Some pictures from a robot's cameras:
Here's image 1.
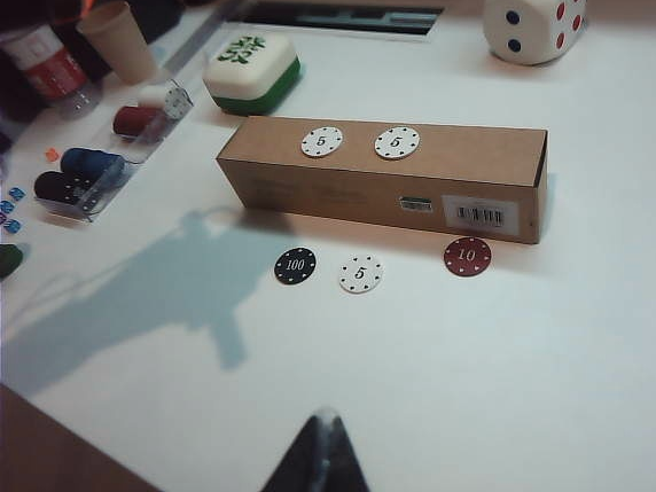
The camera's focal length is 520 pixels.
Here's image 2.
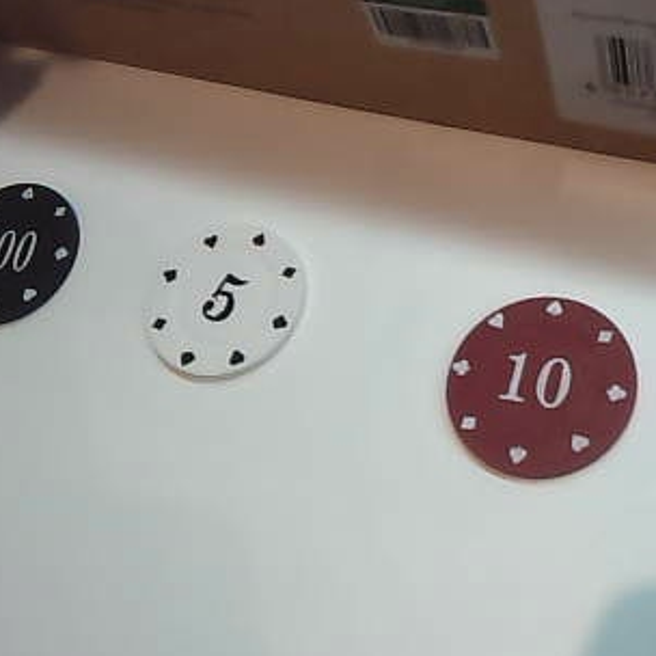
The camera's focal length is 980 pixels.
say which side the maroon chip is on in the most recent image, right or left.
right
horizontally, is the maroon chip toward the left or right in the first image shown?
right
